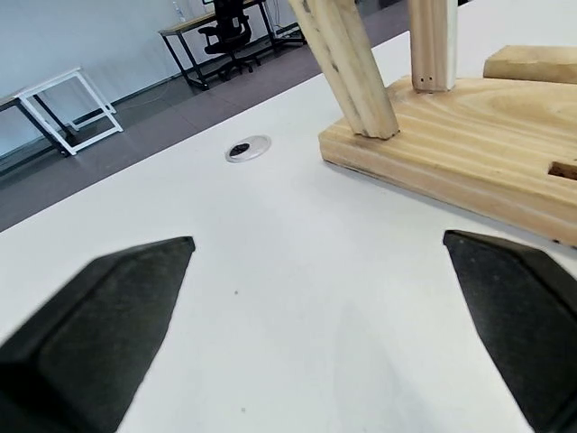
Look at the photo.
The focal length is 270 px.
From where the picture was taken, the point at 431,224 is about 20.5cm away.
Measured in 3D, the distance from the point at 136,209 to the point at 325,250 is 24.2cm.
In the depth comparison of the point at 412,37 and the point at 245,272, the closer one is the point at 245,272.
